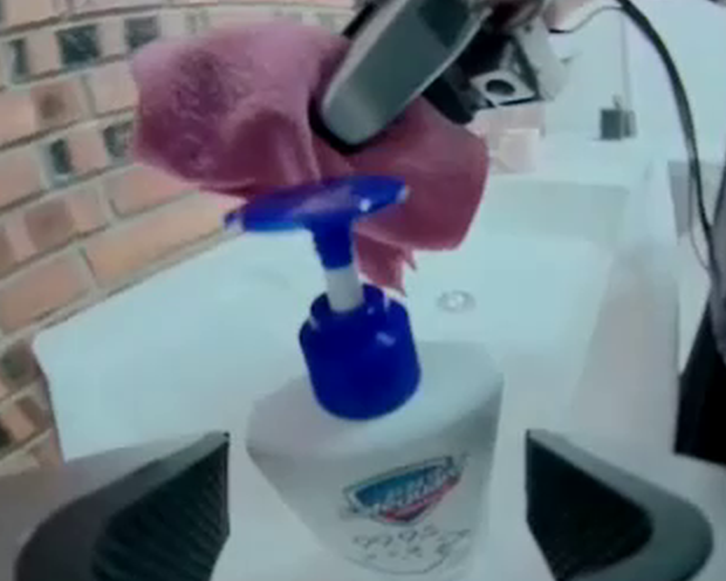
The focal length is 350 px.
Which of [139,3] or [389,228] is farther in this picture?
[139,3]

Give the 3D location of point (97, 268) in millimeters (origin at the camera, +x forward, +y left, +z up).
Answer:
(360, 312, 23)

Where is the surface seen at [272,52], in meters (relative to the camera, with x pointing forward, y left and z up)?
(0.097, 0.029, 0.075)

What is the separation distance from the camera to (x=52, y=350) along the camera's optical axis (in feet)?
1.031

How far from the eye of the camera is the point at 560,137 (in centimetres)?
111.4

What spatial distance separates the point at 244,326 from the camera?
1.239ft

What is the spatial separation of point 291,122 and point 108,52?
404 mm

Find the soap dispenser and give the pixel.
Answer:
(375, 467)

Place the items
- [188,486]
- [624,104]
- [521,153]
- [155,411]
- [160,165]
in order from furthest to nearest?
[624,104] → [521,153] → [155,411] → [160,165] → [188,486]

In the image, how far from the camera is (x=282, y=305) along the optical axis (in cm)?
40.0

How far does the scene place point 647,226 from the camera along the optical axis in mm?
377

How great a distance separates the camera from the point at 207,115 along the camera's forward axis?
0.094m

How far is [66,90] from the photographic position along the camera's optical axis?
28.5 cm

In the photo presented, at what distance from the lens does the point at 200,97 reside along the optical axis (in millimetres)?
91

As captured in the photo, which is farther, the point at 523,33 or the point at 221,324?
the point at 221,324

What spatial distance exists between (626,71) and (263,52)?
1562 mm

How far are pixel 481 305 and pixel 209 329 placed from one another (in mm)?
318

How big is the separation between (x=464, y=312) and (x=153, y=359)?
351 mm
